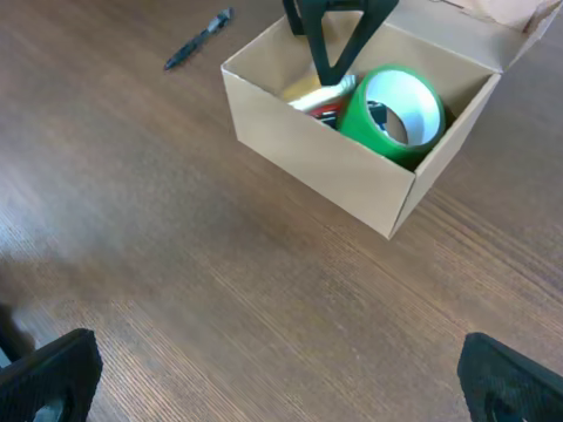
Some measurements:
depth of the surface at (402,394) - 285 millimetres
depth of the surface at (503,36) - 367 millimetres
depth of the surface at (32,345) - 313 millimetres
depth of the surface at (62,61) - 492 millimetres
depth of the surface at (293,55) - 410 millimetres
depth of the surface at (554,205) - 359 millimetres
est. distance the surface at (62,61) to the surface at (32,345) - 364 millimetres
